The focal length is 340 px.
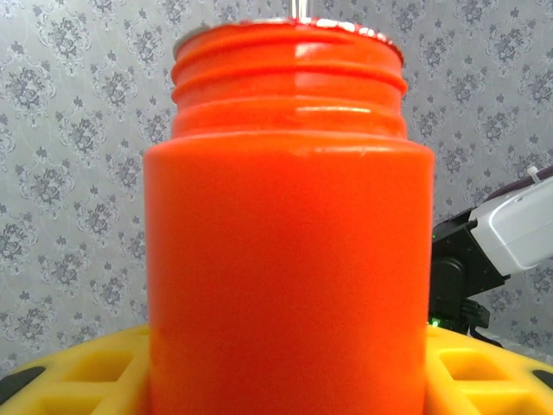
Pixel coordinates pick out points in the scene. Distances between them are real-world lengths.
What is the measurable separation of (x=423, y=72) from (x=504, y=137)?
0.189 m

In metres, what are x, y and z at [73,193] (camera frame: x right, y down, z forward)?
(-0.310, -0.022, 0.502)

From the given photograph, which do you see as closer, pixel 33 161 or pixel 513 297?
pixel 33 161

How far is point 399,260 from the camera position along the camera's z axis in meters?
0.054

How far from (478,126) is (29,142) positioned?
2.347 ft

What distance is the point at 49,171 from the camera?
47.5cm

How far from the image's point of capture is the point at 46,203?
18.83 inches

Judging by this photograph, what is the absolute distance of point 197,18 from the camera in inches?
23.98

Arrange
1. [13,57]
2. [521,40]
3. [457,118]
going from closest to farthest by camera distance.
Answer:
[13,57], [521,40], [457,118]

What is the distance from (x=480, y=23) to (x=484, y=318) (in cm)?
50.8

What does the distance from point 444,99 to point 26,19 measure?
0.667 m

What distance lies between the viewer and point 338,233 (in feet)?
0.162

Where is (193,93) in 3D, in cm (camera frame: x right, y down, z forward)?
(-1.5, -2.0, 6.0)

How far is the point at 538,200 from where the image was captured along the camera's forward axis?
0.262 metres

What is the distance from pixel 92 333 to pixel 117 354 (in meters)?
0.591

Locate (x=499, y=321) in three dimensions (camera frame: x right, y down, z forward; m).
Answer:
(0.428, 0.221, 0.655)

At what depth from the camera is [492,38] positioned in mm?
565

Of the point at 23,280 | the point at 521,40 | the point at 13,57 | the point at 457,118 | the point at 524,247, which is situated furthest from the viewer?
the point at 457,118

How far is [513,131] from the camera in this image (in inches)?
22.64

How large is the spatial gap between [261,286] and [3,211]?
0.535 m

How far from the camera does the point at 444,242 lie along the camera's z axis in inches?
11.79

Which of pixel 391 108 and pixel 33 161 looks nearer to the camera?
pixel 391 108

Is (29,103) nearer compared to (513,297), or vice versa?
(29,103)
